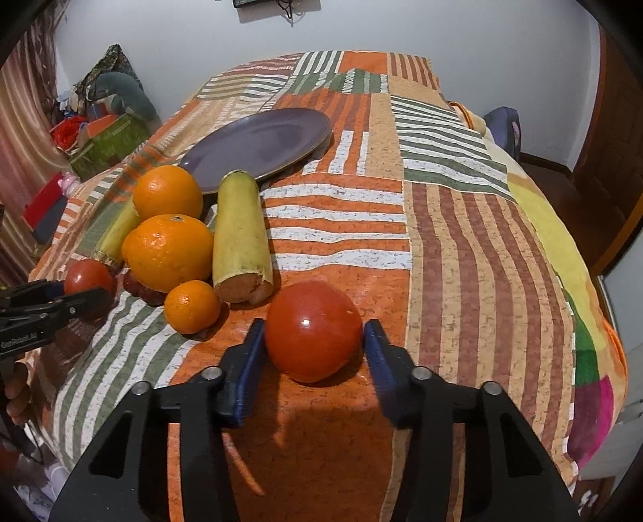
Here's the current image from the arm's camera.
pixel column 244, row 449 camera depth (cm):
8.5
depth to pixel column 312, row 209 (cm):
18.7
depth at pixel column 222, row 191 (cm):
17.4
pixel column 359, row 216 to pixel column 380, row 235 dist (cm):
2.7
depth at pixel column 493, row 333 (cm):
11.0
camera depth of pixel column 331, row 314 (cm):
9.7
